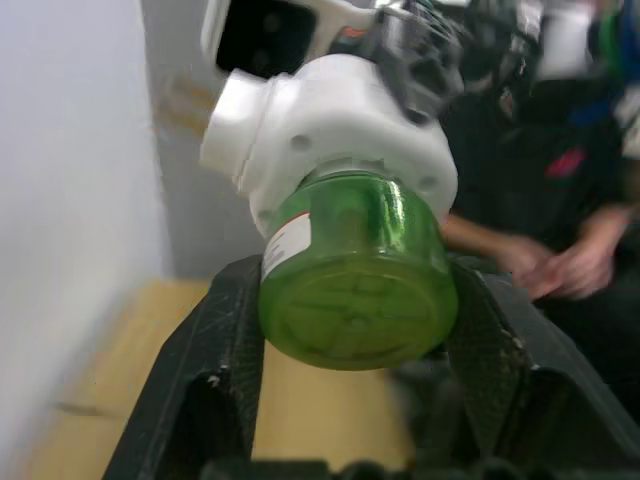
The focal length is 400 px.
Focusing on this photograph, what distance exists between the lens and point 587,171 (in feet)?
2.651

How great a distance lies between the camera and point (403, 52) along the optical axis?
0.107 meters

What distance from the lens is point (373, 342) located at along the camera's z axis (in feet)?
0.277

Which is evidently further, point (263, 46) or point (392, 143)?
point (263, 46)

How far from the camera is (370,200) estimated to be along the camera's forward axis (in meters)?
0.081

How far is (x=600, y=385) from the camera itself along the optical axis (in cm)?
5.9

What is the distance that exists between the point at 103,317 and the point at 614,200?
3.181 feet

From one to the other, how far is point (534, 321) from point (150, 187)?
1.994 ft

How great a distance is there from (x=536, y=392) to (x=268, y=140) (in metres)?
0.076

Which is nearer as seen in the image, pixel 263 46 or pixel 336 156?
pixel 336 156

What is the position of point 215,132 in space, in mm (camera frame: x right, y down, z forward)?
(-25, -26, 97)

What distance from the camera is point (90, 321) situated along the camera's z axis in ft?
1.387

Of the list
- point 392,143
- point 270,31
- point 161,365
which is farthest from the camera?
point 270,31

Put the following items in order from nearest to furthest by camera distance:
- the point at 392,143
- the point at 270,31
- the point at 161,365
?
1. the point at 161,365
2. the point at 392,143
3. the point at 270,31

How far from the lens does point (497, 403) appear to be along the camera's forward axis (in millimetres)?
67

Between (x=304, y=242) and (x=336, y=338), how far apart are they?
0.022 meters

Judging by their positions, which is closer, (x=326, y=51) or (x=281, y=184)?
(x=281, y=184)

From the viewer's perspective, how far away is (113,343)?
1.325ft

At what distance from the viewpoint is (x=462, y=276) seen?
3.26 inches

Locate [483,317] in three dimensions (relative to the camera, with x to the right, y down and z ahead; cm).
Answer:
(3.1, 1.5, 7.3)

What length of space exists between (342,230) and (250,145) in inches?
1.50

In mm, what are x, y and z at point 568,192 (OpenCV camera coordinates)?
(543, -98, 842)

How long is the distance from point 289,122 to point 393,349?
0.057 metres
